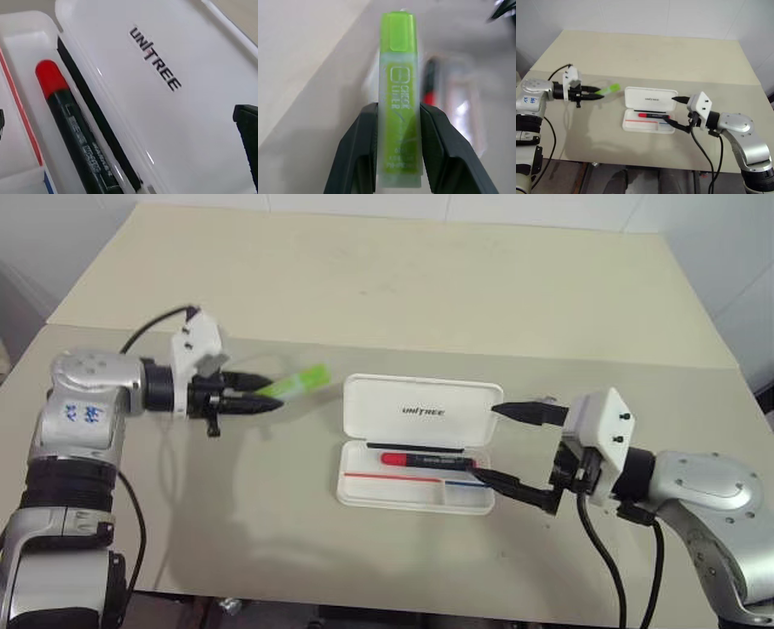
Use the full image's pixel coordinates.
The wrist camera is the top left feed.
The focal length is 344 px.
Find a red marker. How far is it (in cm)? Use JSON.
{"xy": [82, 143], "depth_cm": 19.9}
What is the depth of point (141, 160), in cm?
20.5
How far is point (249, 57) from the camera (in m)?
0.159
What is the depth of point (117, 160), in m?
0.206
